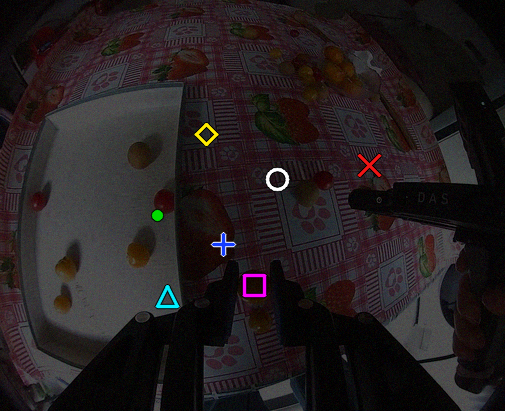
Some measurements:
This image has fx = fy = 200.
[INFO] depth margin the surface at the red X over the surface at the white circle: 42 millimetres
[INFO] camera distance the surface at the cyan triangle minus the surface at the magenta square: 38 millimetres
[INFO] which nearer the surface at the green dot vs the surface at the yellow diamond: the surface at the green dot
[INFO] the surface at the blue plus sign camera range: 177 millimetres
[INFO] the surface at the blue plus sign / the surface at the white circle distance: 87 millimetres
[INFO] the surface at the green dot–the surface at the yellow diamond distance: 99 millimetres
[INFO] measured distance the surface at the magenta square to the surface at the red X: 243 millimetres
